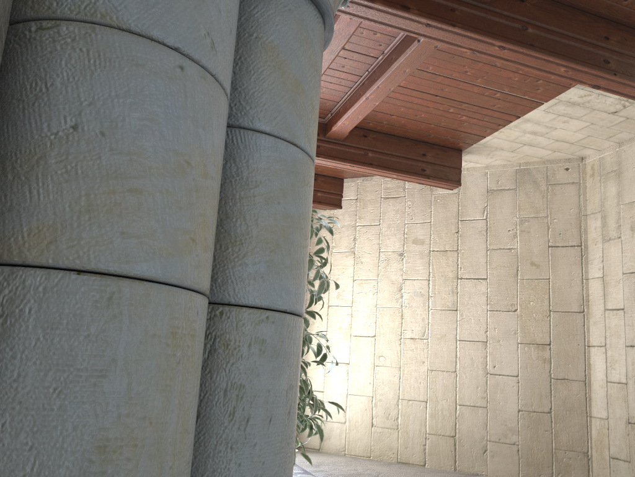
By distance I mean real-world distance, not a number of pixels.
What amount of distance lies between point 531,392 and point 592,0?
12.1 feet

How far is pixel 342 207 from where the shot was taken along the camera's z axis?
691cm

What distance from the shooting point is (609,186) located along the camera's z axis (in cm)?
547

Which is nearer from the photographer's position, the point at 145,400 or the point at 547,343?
the point at 145,400

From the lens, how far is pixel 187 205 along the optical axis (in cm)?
55

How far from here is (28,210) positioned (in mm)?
474

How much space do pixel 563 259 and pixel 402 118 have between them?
7.42ft

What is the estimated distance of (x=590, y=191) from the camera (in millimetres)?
5695

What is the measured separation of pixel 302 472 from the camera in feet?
16.9

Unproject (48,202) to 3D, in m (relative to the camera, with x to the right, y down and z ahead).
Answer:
(-0.23, -0.05, 0.48)

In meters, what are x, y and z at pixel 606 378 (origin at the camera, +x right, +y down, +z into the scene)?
(2.75, 1.09, 5.22)

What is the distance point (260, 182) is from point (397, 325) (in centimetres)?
574

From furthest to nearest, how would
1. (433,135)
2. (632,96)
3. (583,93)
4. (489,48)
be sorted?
1. (433,135)
2. (583,93)
3. (632,96)
4. (489,48)

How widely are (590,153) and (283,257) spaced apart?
19.2ft

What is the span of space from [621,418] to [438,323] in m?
1.95

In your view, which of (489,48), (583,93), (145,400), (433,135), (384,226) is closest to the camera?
(145,400)

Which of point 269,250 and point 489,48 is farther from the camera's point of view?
point 489,48

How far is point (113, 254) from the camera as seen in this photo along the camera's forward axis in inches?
19.2

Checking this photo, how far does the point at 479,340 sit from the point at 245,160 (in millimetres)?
5585

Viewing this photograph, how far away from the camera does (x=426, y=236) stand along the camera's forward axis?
20.9 feet

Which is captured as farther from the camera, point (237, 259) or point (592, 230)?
point (592, 230)

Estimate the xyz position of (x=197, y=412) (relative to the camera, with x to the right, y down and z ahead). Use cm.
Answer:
(-14, 18, 65)

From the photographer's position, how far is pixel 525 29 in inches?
131
